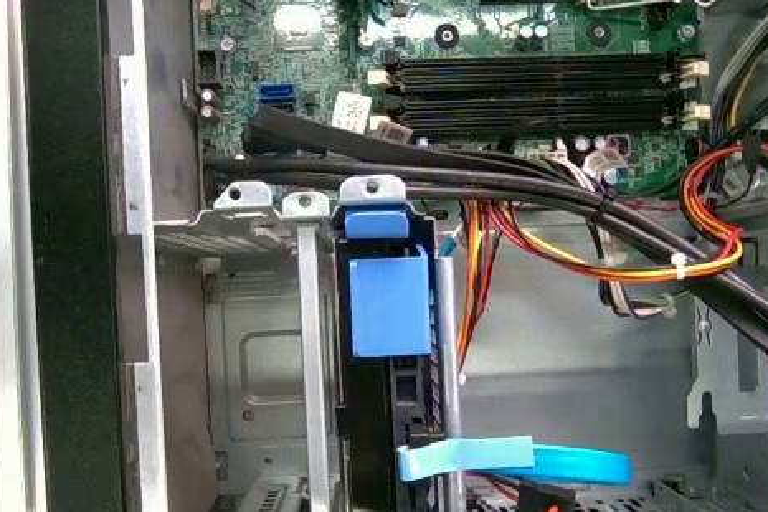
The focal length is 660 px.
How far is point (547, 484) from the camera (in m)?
0.186
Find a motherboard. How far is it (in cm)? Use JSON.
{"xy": [431, 15], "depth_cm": 31.5}
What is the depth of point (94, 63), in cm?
15.4
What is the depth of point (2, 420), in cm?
32.4
